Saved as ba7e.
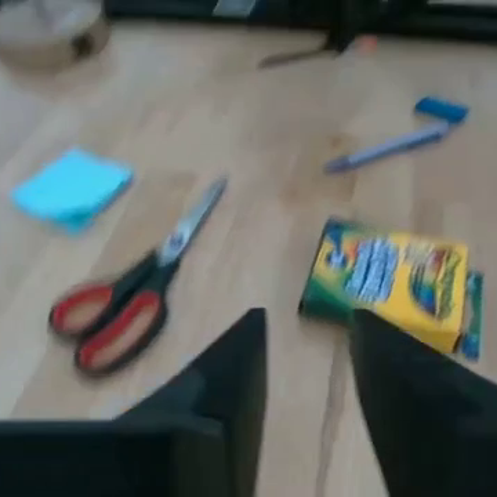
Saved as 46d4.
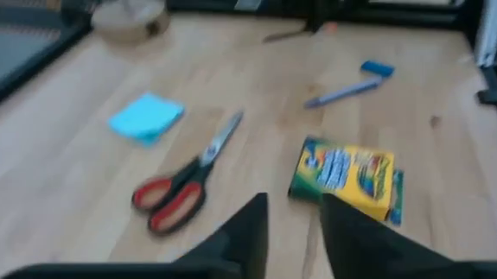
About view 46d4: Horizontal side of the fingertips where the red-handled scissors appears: left
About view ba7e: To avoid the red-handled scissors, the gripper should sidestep right.
